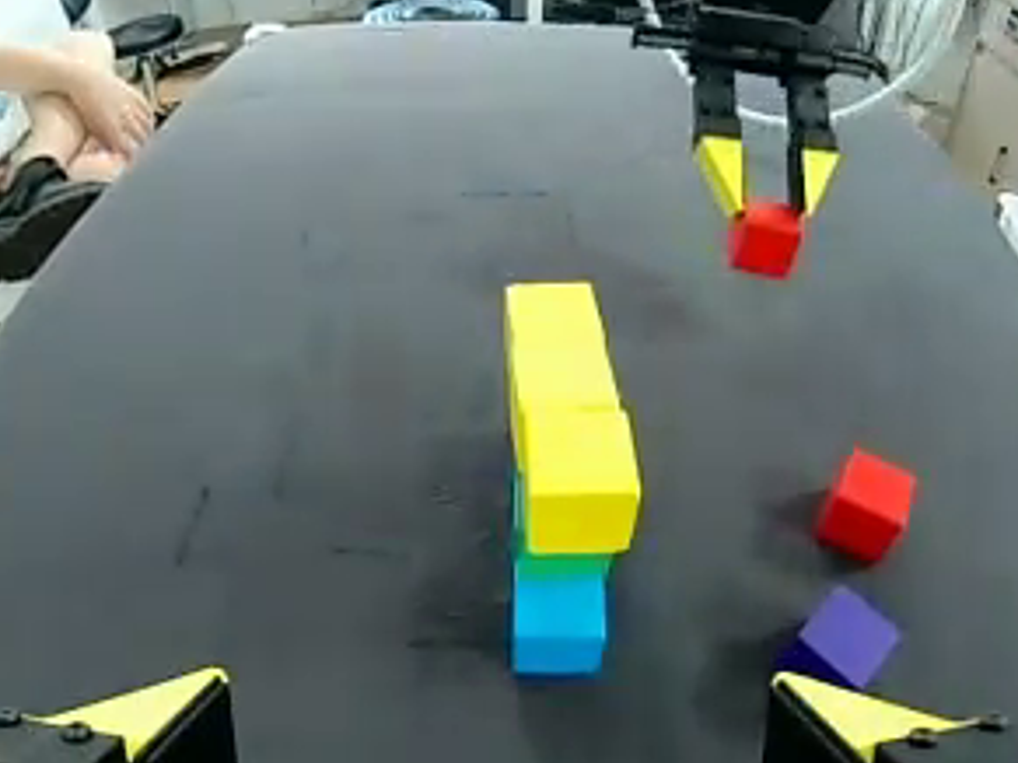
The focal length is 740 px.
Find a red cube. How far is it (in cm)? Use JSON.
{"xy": [869, 502], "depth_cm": 26.4}
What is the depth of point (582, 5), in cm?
227.8
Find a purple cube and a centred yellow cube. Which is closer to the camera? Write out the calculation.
Purple cube: at (848, 642), depth ≈ 22.4 cm
Centred yellow cube: at (582, 470), depth ≈ 20.1 cm
Comparison: 20.1 < 22.4
Answer: centred yellow cube
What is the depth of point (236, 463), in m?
0.313
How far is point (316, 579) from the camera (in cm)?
27.6
